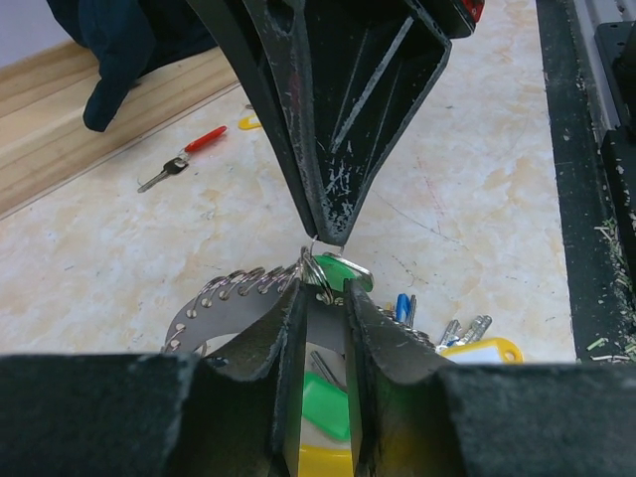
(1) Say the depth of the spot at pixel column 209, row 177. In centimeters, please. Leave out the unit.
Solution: 35.9
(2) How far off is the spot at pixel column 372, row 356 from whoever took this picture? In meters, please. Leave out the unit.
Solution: 0.080
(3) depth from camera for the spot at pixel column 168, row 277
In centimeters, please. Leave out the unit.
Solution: 28.9
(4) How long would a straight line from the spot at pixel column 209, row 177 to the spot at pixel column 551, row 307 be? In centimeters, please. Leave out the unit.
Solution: 29.1
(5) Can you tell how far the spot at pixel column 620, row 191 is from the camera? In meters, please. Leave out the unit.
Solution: 0.277
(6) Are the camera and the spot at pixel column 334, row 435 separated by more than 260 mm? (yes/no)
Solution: No
